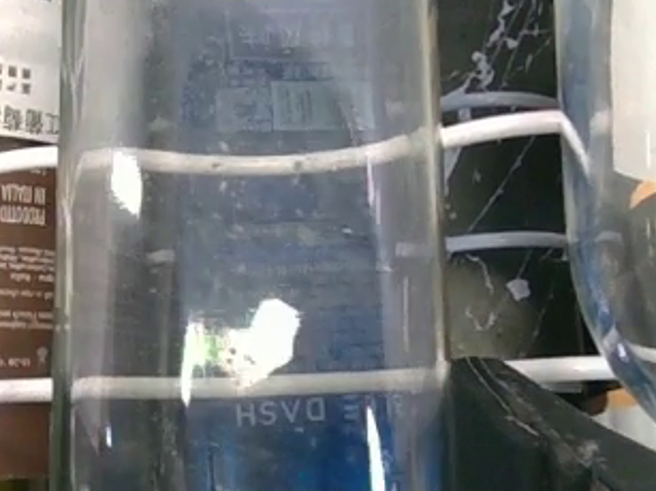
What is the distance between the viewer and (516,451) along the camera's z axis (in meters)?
0.114

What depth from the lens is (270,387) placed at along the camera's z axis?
130 mm

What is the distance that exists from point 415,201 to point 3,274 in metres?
0.112

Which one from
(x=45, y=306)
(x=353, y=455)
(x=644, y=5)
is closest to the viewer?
(x=353, y=455)

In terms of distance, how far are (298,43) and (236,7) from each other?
1.1 centimetres

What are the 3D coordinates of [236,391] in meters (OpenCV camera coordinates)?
(-0.013, 0.021, 0.130)

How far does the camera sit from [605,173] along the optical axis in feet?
0.500

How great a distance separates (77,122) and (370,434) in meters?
0.063

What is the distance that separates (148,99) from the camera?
13.6 centimetres

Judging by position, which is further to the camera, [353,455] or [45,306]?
[45,306]

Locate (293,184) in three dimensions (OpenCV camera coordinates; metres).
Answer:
(-0.005, -0.009, 0.135)

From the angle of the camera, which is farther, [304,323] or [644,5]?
[644,5]

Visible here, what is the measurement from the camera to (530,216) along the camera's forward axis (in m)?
0.275

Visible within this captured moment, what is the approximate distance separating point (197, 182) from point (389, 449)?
4.7cm

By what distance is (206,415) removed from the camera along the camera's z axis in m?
0.129

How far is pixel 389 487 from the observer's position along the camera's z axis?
130 mm

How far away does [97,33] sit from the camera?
5.47 inches

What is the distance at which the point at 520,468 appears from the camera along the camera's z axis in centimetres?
11.3

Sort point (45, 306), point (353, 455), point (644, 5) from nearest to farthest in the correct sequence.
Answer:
point (353, 455), point (644, 5), point (45, 306)

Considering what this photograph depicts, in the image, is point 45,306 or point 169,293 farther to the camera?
point 45,306

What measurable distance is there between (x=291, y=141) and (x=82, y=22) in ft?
0.125

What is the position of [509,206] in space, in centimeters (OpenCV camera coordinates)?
(5.3, -1.1, 27.6)
